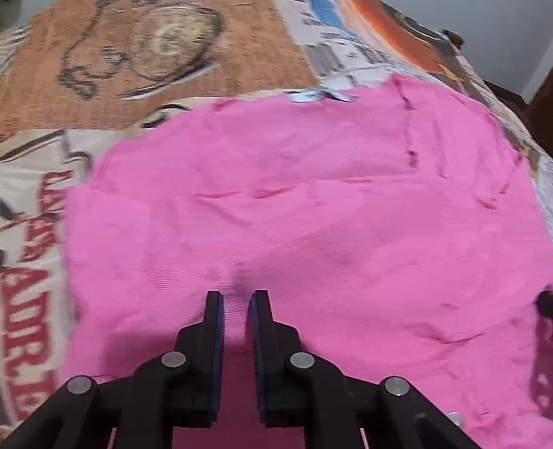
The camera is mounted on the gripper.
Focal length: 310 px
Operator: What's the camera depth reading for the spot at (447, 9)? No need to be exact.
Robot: Approx. 107 centimeters
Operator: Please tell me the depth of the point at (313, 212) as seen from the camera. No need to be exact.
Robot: Approx. 17 centimeters
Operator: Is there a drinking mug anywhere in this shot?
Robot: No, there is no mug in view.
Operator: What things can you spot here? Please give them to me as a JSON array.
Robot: ["pink fabric or garment", "printed cloth with pictures and lettering", "black two-fingered gripper"]
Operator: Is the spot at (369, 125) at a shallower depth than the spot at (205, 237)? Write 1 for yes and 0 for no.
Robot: 0
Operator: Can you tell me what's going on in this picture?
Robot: A black two-fingered gripper is positioned over a rumpled pink piece of fabric or clothing lying on a cloth printed with pictures and lettering.
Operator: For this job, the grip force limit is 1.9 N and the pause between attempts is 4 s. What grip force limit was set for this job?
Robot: 1.9 N
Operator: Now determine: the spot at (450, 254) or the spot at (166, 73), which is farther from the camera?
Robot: The spot at (166, 73)
